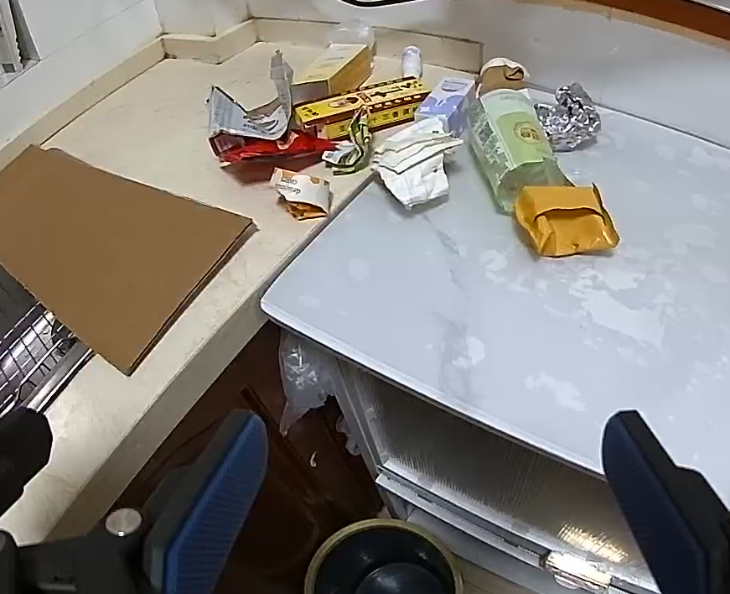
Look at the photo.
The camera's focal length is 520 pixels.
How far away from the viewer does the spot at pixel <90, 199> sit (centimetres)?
Maybe 49.7 centimetres.
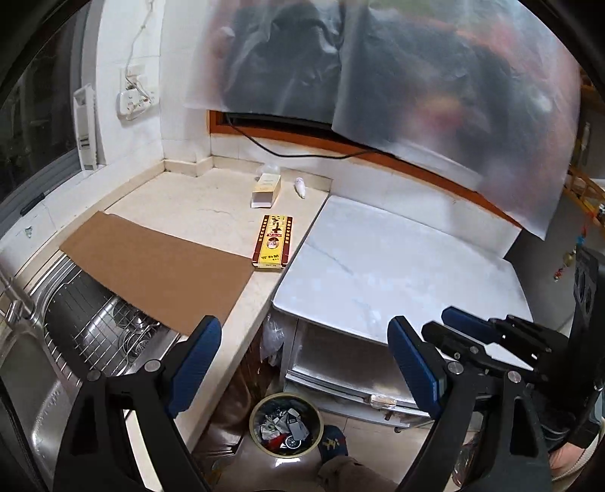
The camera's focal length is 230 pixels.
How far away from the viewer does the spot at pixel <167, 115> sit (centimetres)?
Maybe 52.8 centimetres.
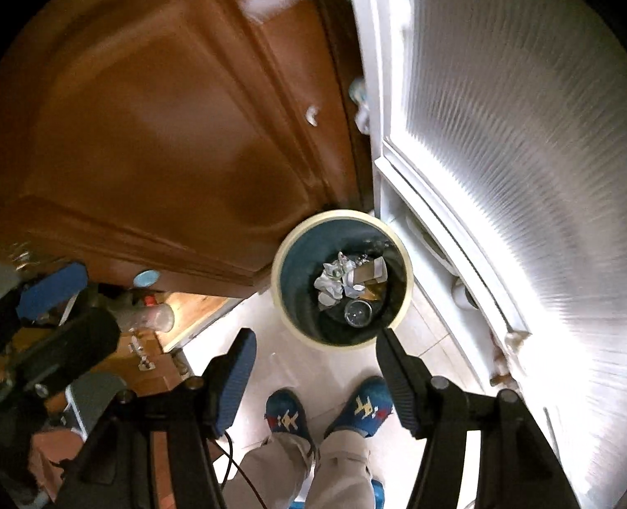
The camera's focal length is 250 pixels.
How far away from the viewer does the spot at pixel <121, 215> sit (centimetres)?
Maybe 19.2 centimetres.
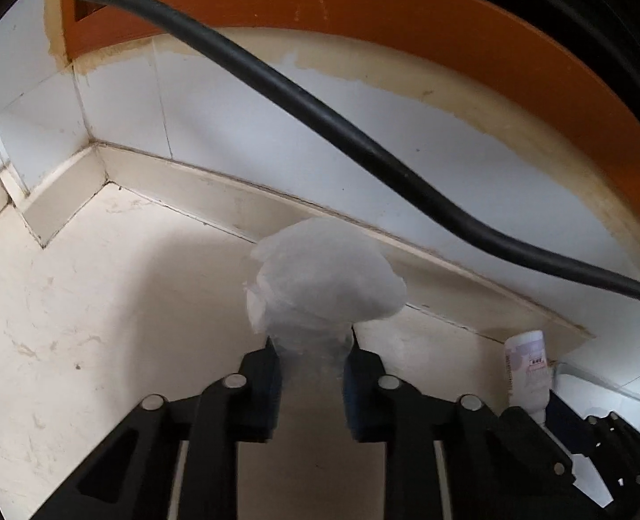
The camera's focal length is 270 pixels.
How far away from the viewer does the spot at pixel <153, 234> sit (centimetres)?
Maybe 16.3 centimetres.
